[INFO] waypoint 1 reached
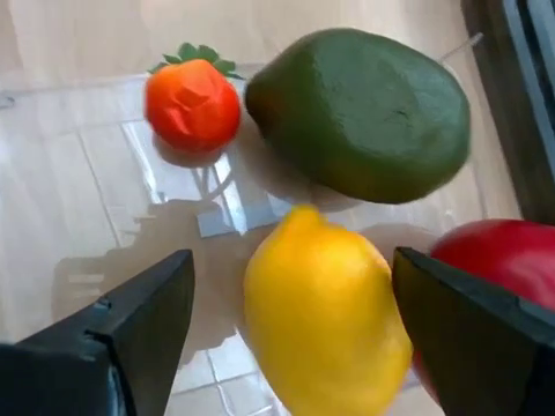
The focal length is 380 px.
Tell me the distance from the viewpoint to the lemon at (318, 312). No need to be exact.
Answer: ~10 centimeters
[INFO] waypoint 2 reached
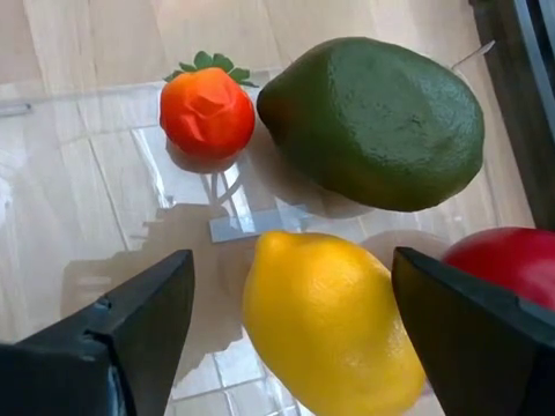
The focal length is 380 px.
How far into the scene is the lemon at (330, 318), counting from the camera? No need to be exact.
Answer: ~10 centimeters
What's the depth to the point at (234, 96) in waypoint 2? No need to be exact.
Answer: ~12 centimeters
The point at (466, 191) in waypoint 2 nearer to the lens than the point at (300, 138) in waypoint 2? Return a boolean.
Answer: False
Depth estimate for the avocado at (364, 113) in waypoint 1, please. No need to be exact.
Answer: ~11 centimeters
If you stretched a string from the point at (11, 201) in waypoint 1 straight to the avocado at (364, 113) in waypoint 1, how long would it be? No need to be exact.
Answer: ~13 centimeters
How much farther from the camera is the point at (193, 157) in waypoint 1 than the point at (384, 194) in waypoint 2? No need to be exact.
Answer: 3 centimeters
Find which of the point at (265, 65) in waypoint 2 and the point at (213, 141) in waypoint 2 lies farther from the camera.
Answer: The point at (265, 65) in waypoint 2
